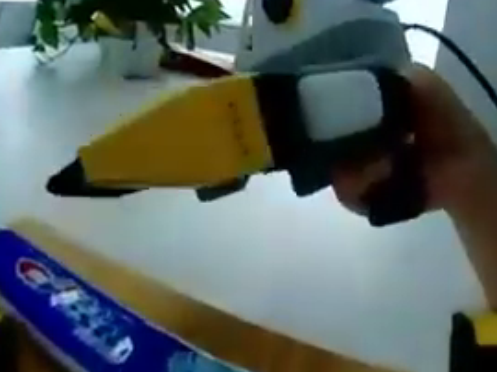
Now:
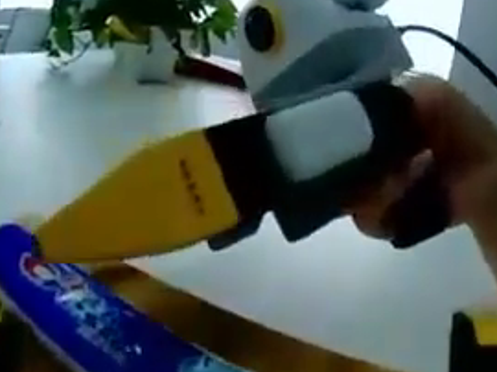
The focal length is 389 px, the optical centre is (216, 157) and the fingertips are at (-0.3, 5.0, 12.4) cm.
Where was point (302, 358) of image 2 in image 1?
[282, 351]
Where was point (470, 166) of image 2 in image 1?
[449, 157]
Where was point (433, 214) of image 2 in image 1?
[407, 203]
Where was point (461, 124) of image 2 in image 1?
[446, 113]
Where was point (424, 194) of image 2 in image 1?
[403, 179]
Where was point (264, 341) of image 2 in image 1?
[246, 336]
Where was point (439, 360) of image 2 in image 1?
[421, 355]
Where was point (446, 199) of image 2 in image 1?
[423, 188]
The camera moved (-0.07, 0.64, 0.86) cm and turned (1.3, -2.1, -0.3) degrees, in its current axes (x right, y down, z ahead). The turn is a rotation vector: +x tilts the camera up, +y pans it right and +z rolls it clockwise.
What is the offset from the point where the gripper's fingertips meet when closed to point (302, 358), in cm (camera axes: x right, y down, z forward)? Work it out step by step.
In image 1: (282, 351)
Lens distortion: too large to triangulate
Estimated depth: about 13.0 cm
Right of the camera: about 3.2 cm
Down from the camera: about 7.5 cm
From the fingertips = (right, down, depth) - fingertips = (3.2, 7.5, 13.0) - (-0.3, 5.0, 12.4) = (3.5, 2.5, 0.6) cm
Between the fingers? no
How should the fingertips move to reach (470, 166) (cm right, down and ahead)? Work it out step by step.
In image 1: (449, 157)
Lens distortion: too large to triangulate
Estimated depth: about 14.9 cm
Right of the camera: about 11.5 cm
Down from the camera: about 0.4 cm
From the fingertips = (right, down, depth) - fingertips = (11.5, 0.4, 14.9) - (-0.3, 5.0, 12.4) = (11.8, -4.6, 2.5) cm
Between the fingers? no
